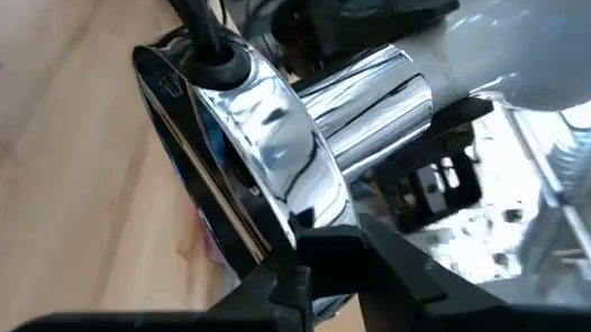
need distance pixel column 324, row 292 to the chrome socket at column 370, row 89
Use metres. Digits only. 0.084
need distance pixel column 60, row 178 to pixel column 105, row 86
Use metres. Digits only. 0.106
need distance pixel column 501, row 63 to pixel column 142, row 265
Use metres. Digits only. 0.314
